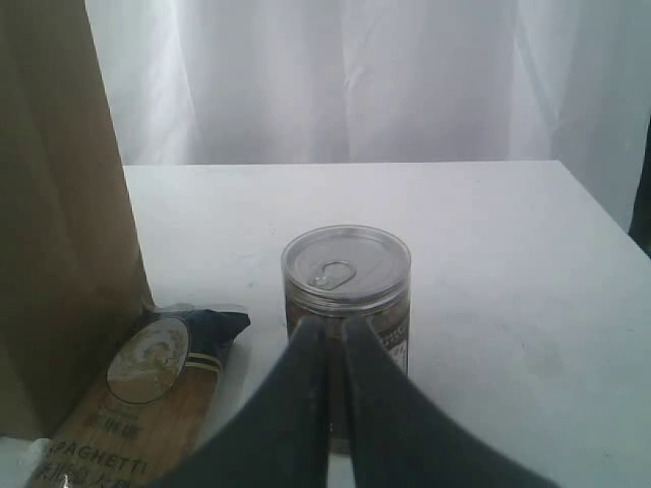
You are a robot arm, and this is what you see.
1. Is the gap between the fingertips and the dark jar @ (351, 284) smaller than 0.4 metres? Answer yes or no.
Yes.
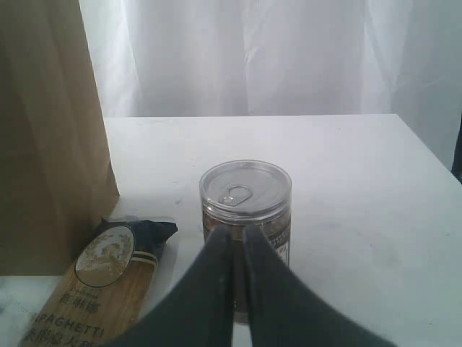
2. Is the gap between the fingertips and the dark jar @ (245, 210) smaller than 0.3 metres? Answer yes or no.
Yes.
